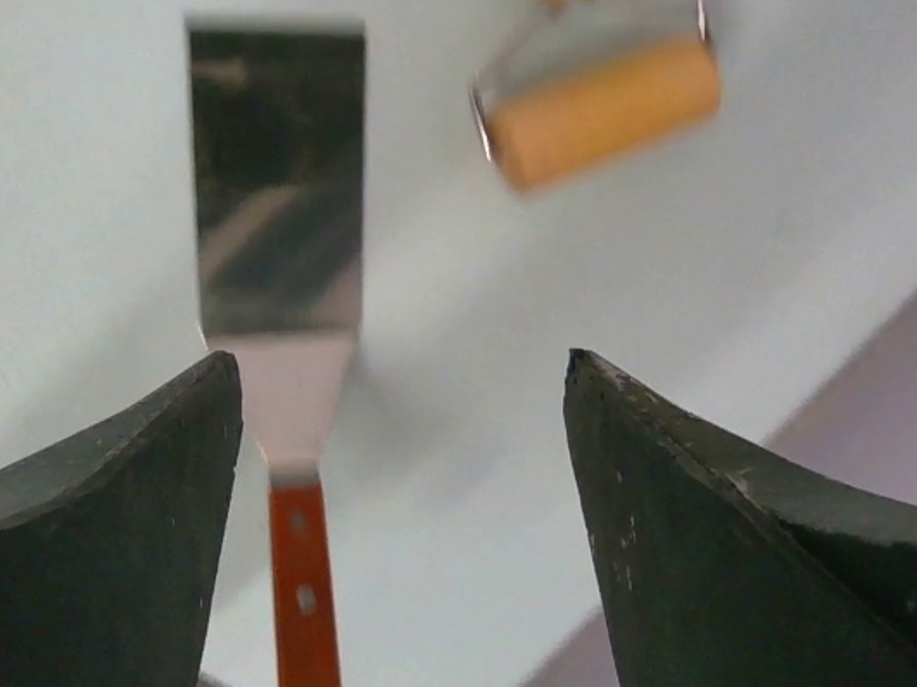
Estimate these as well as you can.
Set the gripper width for the wooden roller located at (569,123): how wide is it? Use a full sentence.
Answer: The width of the wooden roller located at (569,123) is 3.7 centimeters.
So how far away from us is the scraper located at (273,75) in this picture? Use a full sentence.
Answer: From the viewpoint of this photo, the scraper located at (273,75) is 29.8 centimeters away.
Estimate, in the real 3D scene, the distance from the wooden roller located at (569,123) to the scraper located at (273,75). Use a full sentence.
Answer: The wooden roller located at (569,123) and the scraper located at (273,75) sit about 12.0 centimeters from each other.
Could you estimate how far the wooden roller located at (569,123) is from the camera? Use a full sentence.
Answer: The estimated depth of the wooden roller located at (569,123) from the camera is 29.7 centimeters.
